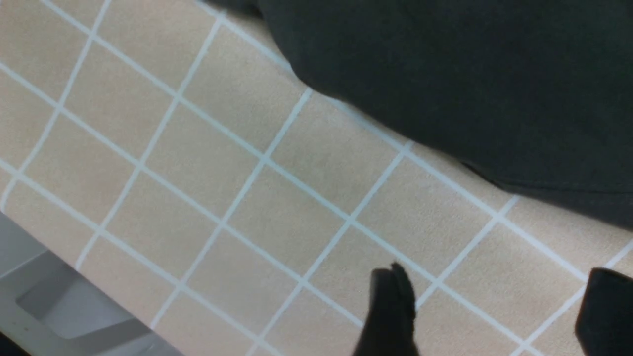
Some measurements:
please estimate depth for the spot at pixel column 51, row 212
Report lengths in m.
Estimated at 0.225m.
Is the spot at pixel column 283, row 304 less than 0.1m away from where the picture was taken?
no
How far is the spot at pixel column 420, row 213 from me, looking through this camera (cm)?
The spot at pixel column 420, row 213 sits about 18.6cm away.
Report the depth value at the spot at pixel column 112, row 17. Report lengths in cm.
It's 19.0cm away.
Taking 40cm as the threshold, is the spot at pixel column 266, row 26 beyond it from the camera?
no
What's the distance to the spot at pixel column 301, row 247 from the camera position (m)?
I'd say 0.201m.
